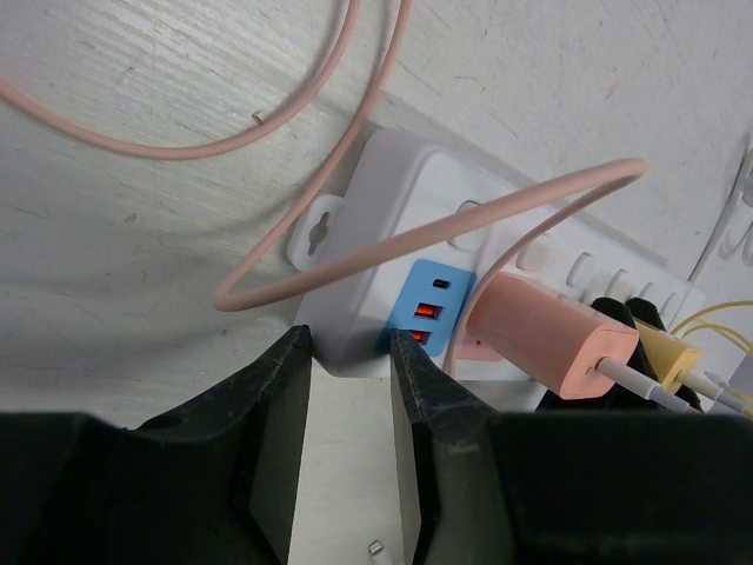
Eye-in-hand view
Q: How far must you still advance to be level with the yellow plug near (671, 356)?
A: 2.4 centimeters
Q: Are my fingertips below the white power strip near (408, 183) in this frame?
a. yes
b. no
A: a
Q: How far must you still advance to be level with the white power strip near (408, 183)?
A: 2.5 centimeters
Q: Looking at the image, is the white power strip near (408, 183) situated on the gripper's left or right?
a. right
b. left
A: a
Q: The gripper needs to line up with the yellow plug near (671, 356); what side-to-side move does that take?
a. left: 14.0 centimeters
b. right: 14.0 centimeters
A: b
